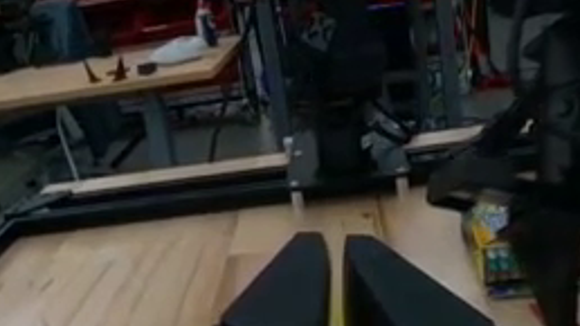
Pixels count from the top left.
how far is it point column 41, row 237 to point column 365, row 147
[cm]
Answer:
Roughly 37.5 centimeters
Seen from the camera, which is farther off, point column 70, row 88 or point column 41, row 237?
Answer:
Point column 70, row 88
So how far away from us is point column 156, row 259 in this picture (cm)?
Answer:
Roughly 71.1 centimeters
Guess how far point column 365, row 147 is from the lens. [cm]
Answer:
Roughly 78.0 centimeters
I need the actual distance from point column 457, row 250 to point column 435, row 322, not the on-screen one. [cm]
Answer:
Roughly 55.4 centimeters
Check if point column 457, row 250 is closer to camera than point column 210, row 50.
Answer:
Yes
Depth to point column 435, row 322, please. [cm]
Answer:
Roughly 7.6 centimeters
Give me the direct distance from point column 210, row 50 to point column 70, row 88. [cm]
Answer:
Roughly 62.4 centimeters
